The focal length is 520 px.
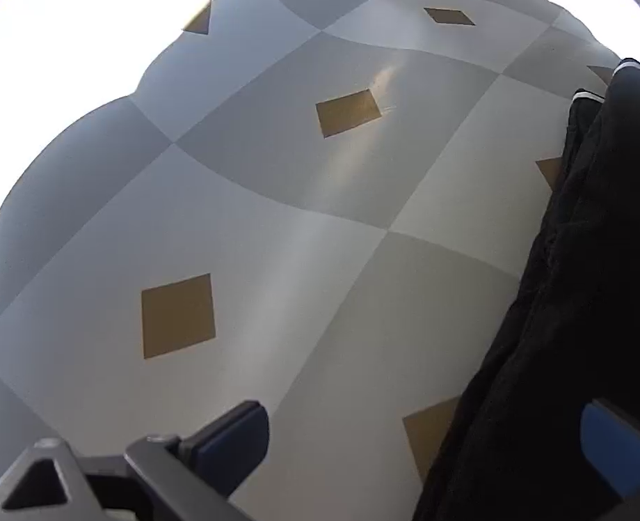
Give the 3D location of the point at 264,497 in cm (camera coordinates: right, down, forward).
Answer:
(-2.8, 10.2, 20.9)

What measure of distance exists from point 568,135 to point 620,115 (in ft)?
0.144

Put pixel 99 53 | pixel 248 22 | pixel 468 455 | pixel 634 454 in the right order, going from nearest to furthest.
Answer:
pixel 634 454 → pixel 468 455 → pixel 99 53 → pixel 248 22

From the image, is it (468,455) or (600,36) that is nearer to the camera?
(468,455)

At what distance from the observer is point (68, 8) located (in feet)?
1.111

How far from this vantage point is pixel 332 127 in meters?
0.359

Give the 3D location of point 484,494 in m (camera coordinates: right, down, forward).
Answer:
(0.060, 0.090, 0.175)

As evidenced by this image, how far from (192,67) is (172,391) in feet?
0.830

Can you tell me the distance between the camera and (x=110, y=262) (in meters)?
0.297

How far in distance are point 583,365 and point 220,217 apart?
0.223 m

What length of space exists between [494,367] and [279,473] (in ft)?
0.349

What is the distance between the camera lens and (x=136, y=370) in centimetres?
26.4

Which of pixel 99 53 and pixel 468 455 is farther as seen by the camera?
pixel 99 53

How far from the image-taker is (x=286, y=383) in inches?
9.54

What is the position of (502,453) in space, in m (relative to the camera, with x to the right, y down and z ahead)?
(0.069, 0.075, 0.182)

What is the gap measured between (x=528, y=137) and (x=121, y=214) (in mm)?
271

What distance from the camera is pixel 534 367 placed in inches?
7.81

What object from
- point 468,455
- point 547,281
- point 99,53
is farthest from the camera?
point 99,53

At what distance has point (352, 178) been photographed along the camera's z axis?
32.2 centimetres

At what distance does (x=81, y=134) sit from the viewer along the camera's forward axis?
0.324 meters

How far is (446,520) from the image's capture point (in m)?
0.173

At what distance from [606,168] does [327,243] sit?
0.163 meters

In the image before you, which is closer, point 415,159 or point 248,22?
point 415,159
